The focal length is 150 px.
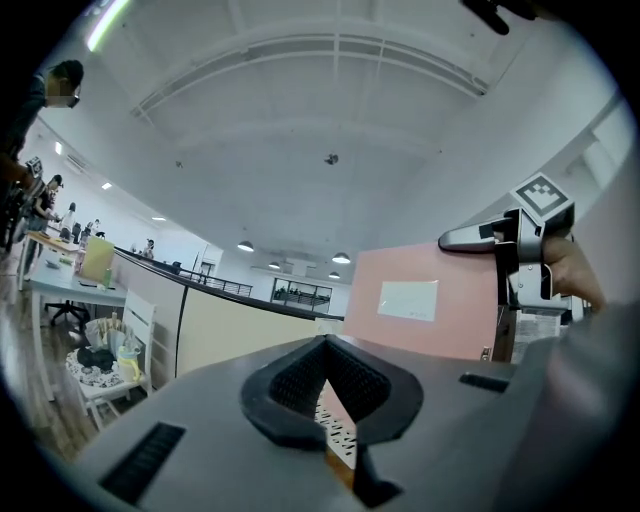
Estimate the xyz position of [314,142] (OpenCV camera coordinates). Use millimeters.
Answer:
(-148, -1992, 2223)

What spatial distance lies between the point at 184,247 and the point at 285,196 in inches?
173.65

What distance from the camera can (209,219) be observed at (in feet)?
14.57

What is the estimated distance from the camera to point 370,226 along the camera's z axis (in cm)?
452.4

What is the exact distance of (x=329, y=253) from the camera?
266.53 inches

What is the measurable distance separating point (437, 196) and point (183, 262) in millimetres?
7585

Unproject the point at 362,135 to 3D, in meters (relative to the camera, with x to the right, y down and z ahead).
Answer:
(0.619, -1.934, 1.953)

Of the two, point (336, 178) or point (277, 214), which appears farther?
point (277, 214)

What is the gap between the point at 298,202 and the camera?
3.97 metres

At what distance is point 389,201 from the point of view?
331.6cm

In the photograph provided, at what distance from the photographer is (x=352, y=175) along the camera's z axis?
2.82 metres

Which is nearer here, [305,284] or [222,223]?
[222,223]

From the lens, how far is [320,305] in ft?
24.91

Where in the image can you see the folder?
[421, 299]

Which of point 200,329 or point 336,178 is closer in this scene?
point 200,329

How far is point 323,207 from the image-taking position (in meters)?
4.03

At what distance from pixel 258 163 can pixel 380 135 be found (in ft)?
8.04

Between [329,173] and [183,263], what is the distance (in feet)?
19.20
